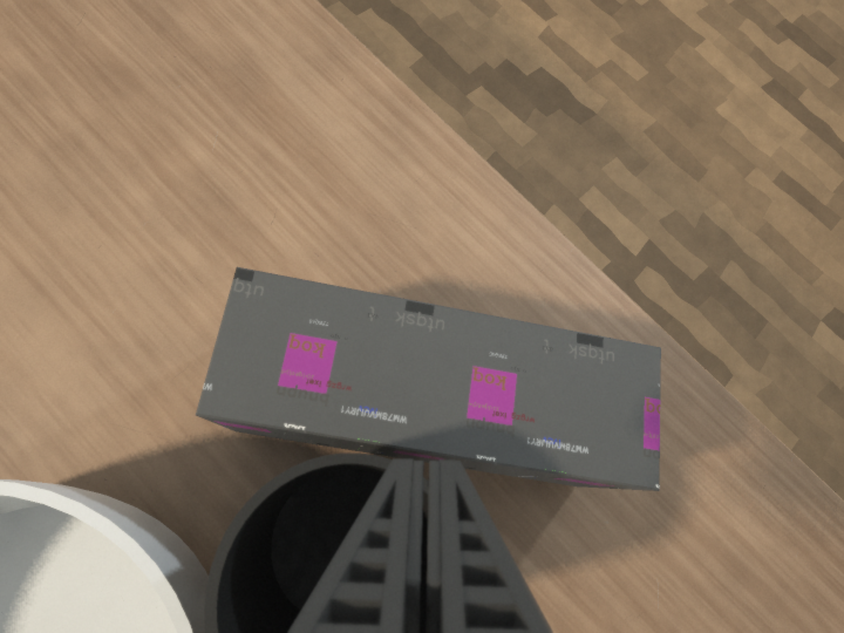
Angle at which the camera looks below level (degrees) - 72 deg
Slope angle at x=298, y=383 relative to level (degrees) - 0 deg
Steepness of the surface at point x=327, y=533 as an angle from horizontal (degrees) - 0 deg
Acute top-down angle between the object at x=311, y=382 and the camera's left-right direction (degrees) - 9 deg
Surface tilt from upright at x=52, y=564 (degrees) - 90 deg
